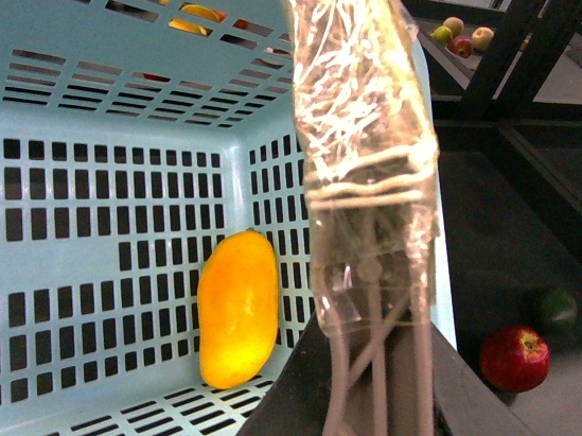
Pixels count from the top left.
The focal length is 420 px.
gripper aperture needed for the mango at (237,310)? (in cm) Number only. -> 6.0
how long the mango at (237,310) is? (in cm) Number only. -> 11.2
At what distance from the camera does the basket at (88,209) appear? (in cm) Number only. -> 30.2
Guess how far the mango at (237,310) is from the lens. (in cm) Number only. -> 29.6
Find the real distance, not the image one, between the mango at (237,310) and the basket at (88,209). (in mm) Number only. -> 132
